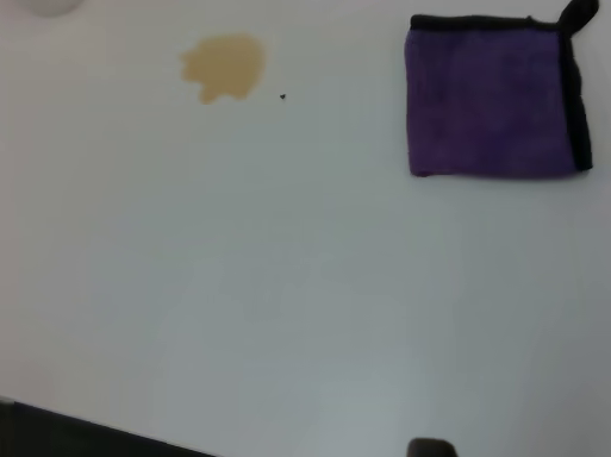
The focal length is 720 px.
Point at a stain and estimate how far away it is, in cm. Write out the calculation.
Pixel: (228, 64)
Endpoints: (182, 73), (265, 63)
Span in pixels = sqrt((265 - 182)^2 + (73 - 63)^2) = 84 px
Actual span: about 5.8 cm
Depth = focal length * actual span / span in pixels = 720 * 5.8 / 84 = 49.7 cm
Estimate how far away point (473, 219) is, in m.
0.456
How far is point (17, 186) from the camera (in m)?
0.494
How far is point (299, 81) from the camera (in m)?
0.495
